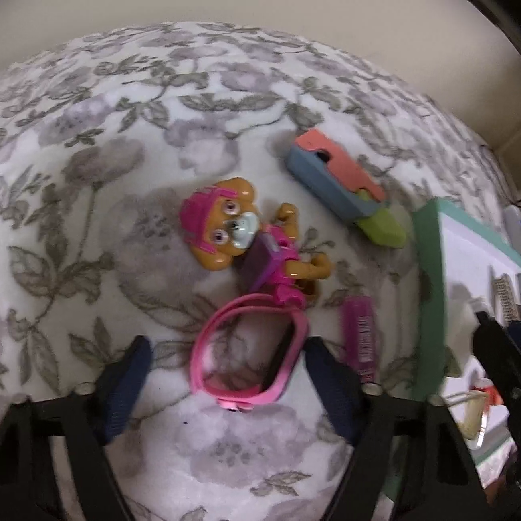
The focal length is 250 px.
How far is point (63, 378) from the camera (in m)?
0.115
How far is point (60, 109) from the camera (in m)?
0.166
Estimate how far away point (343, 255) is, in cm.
14.5
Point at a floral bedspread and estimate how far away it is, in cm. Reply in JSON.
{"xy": [45, 248], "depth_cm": 13.3}
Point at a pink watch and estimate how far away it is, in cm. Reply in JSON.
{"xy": [268, 391], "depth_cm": 10.7}
